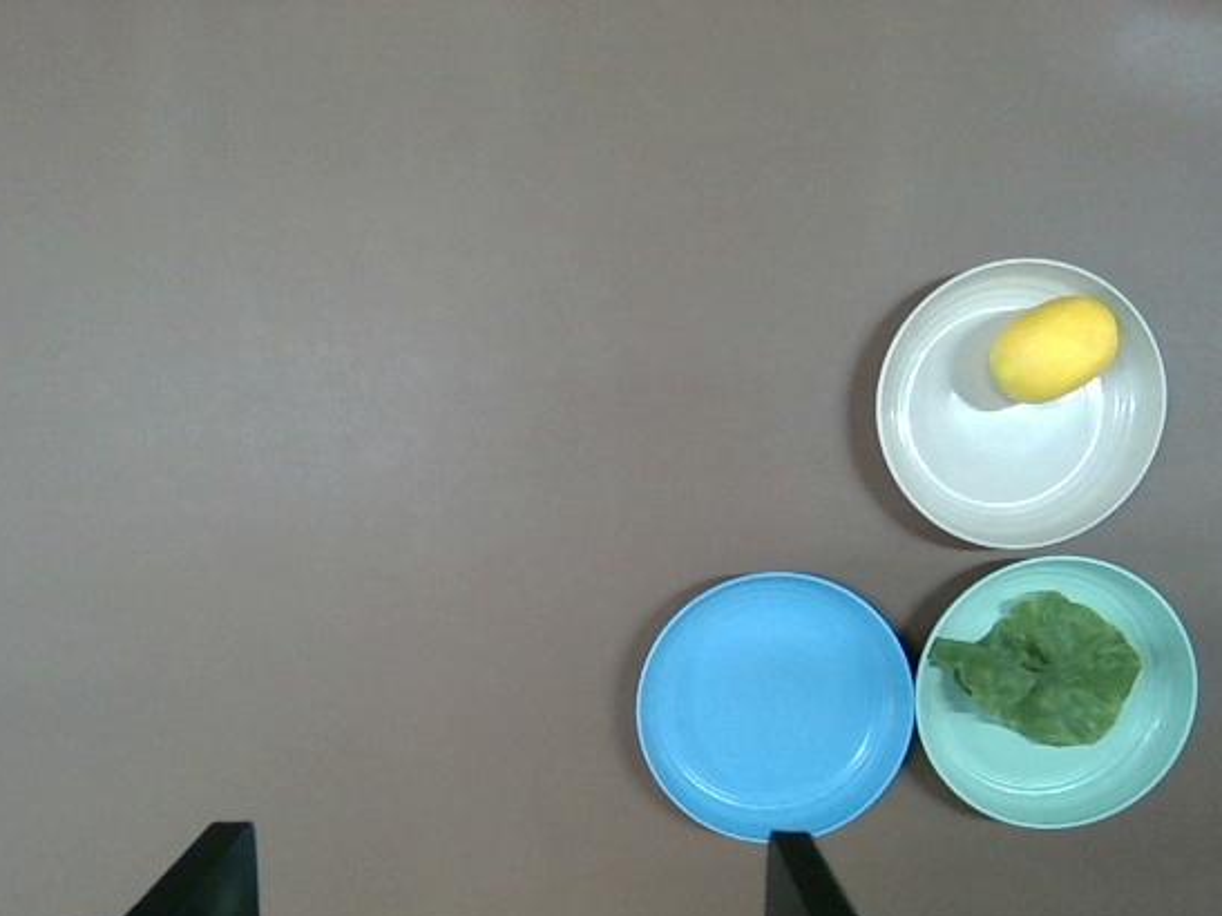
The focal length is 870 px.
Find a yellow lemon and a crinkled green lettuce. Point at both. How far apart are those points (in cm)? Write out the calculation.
Yellow lemon: pixel (1051, 349), depth ≈ 54.7 cm
Crinkled green lettuce: pixel (1046, 666), depth ≈ 62.0 cm
Offset across the image ≈ 21.5 cm
Depth offset = 62.0 − 54.7 = 7.3 cm
Distance = √(offset across the image² + depth offset²) = √(21.5² + 7.3²) = 22.7 cm
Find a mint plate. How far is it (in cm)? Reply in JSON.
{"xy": [1051, 783], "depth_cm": 63.1}
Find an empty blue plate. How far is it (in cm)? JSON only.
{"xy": [778, 704], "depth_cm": 63.3}
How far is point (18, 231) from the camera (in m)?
0.62
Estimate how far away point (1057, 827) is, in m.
0.62
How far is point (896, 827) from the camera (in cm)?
64.5
